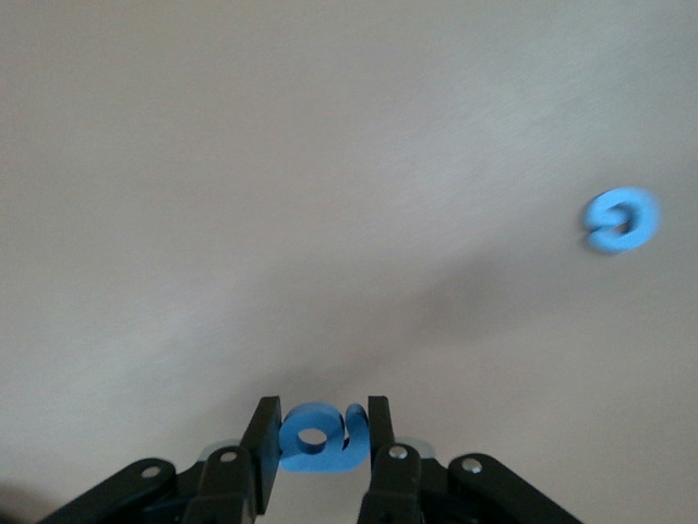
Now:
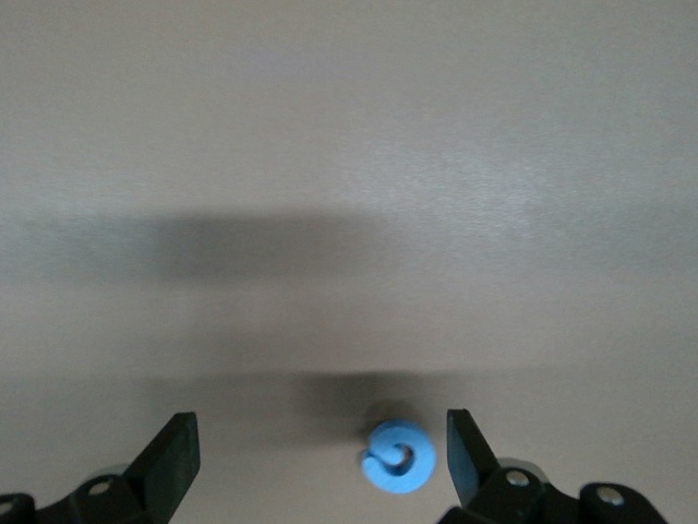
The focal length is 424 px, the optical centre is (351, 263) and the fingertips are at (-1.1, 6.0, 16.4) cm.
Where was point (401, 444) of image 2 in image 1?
[616, 205]
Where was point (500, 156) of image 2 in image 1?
out of view
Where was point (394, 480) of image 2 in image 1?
[625, 238]
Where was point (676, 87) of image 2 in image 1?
out of view
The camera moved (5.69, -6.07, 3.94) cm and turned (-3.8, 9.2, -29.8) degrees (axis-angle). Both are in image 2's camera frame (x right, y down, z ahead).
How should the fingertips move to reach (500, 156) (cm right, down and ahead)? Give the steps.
Same point in image 1: out of view, so can't triangulate
Depth by eye ≈ 18.7 cm
Right of the camera = (x − centre x) × depth ÷ focal length = (500 − 351) × 18.7 ÷ 424 = 6.6 cm
Down from the camera = (y − centre y) × depth ÷ focal length = (156 − 263) × 18.7 ÷ 424 = -4.7 cm
From the fingertips = (right, down, depth) − fingertips = (6.6, -4.7, 18.7) − (-1.1, 6.0, 16.4) = (7.7, -10.7, 2.3) cm
Is that point where the fingertips would close? no
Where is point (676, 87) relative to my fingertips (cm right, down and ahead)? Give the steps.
Same point in image 1: out of view, so can't triangulate
Depth by eye ≈ 18.4 cm
Right of the camera ≈ 14.3 cm
Down from the camera ≈ -7.7 cm
From the fingertips = (right, down, depth) − fingertips = (14.3, -7.7, 18.4) − (-1.1, 6.0, 16.4) = (15.4, -13.7, 2.0) cm
Is that point where the fingertips would close? no
